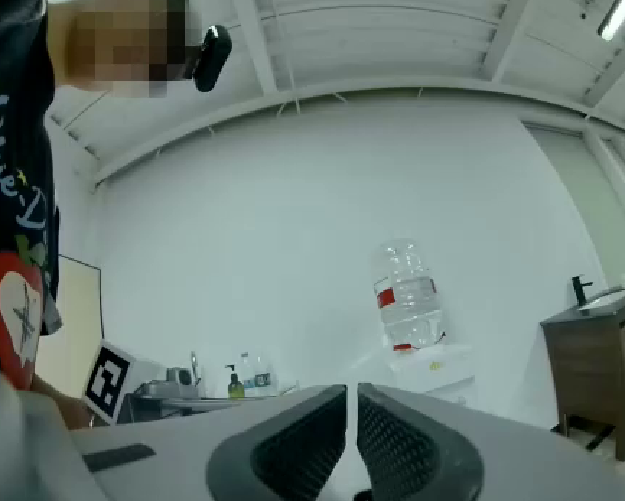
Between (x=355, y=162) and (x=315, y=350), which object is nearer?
(x=315, y=350)

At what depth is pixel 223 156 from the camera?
165.2 cm

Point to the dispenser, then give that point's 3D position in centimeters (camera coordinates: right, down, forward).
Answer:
[442, 373], at (41.7, 40.0, 56.4)

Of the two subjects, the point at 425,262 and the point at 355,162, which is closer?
the point at 425,262

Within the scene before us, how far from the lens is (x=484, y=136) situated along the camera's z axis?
1.345m

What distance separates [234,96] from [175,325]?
173.0 centimetres

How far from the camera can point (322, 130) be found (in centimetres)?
157.2

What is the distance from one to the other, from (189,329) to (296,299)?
667 millimetres

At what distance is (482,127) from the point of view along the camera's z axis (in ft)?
4.541

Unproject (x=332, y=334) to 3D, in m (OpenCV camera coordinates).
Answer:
(0.092, 0.408, 1.011)

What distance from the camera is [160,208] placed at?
5.190ft

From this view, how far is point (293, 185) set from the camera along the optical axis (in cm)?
140.3

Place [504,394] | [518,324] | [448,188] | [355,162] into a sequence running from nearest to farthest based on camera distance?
[504,394]
[518,324]
[448,188]
[355,162]

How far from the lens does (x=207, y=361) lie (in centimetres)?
107.5

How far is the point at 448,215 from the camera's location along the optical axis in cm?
113.9

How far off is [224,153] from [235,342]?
140.2 centimetres

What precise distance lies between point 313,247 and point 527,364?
137.7 cm

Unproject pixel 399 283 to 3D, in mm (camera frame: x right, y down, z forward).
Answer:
(325, 123, 770)
